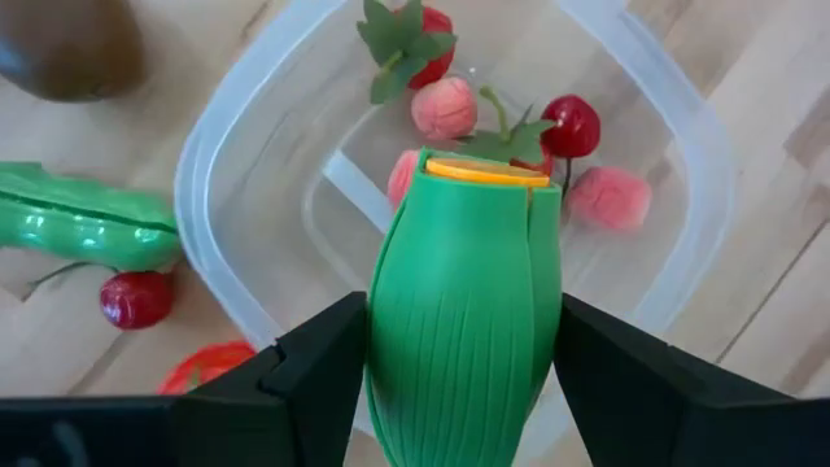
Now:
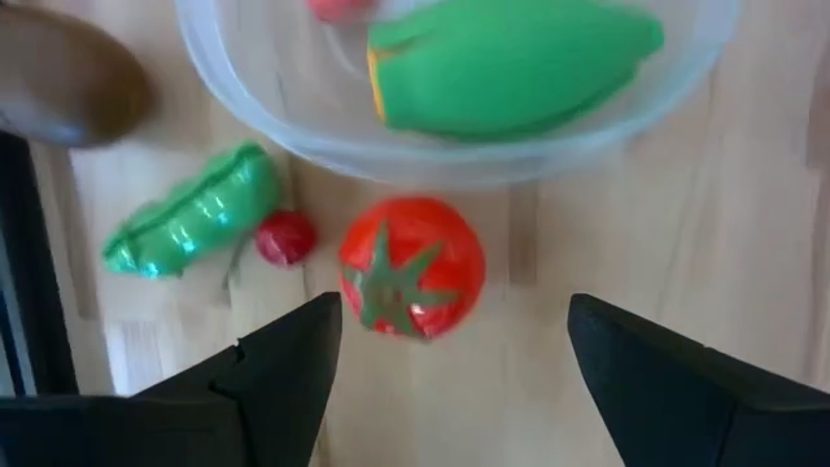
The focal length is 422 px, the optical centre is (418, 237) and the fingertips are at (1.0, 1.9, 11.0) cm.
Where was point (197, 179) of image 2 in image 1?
[102, 205]
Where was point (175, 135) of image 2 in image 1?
[125, 130]
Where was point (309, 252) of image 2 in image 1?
[149, 324]
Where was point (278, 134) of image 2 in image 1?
[205, 250]
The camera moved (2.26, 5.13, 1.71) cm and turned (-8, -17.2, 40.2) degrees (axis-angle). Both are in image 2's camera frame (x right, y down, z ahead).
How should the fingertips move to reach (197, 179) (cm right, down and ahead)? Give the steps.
Match in image 1: (102, 205)
Lens distortion: small
Corrected for the turn = (102, 205) rotated by (8, 17.2, -40.2) degrees = (287, 300)
Disparity in y = 300 - 179 = 121 px
Pixels from centre = 300 - 237 = 63 px
Depth = (focal length * move down - pixels from centre * move ahead) / disparity = (422 * 5.13 - 63 * 1.71) / 121 = (2164.86 - 107.73) / 121 = 2057.13 / 121 = 17.0 cm
Right of the camera = (x - centre x) * depth / focal length = (197 - 418) * 17.0 / 422 = -8.9 cm
Down from the camera = (y - centre y) * depth / focal length = (179 - 237) * 17.0 / 422 = -2.3 cm
Offset = (right, down, depth) - fingertips = (-8.9, -2.3, 17.0) - (1.0, 1.9, 11.0) = (-9.9, -4.2, 6.0) cm
Between the fingers? no
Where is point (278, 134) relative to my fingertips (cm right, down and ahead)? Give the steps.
Match in image 1: (205, 250)
Lens distortion: small
Corrected for the turn = (205, 250) rotated by (8, 17.2, -40.2) degrees = (372, 278)
Disparity in y = 278 - 134 = 144 px
Pixels from centre = 278 - 237 = 41 px
Depth = (focal length * move down - pixels from centre * move ahead) / disparity = (422 * 5.13 - 41 * 1.71) / 144 = (2164.86 - 70.11) / 144 = 2094.75 / 144 = 14.5 cm
Right of the camera = (x - centre x) * depth / focal length = (278 - 418) * 14.5 / 422 = -4.8 cm
Down from the camera = (y - centre y) * depth / focal length = (134 - 237) * 14.5 / 422 = -3.5 cm
Offset = (right, down, depth) - fingertips = (-4.8, -3.5, 14.5) - (1.0, 1.9, 11.0) = (-5.8, -5.4, 3.5) cm
Between the fingers? no
